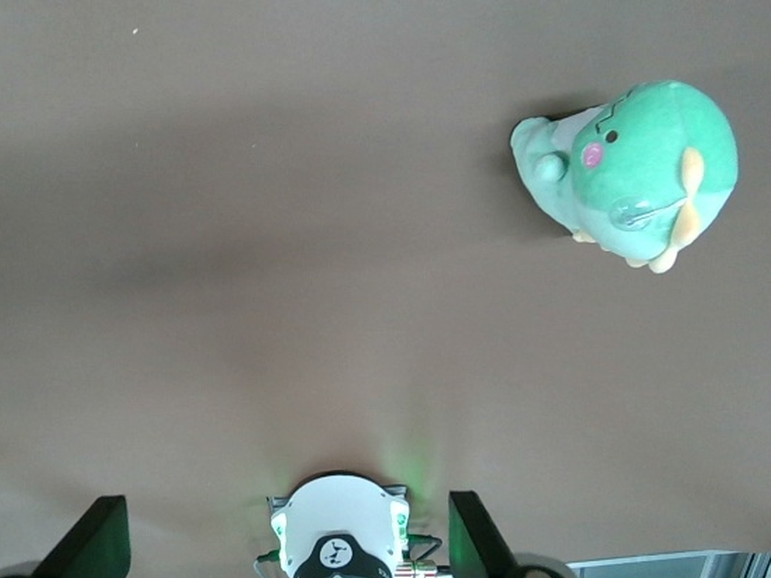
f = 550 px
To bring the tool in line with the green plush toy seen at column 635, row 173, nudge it right.
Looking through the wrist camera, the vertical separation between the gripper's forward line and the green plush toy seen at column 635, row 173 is 0.124 m up.
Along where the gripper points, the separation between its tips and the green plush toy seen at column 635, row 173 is 0.208 m.
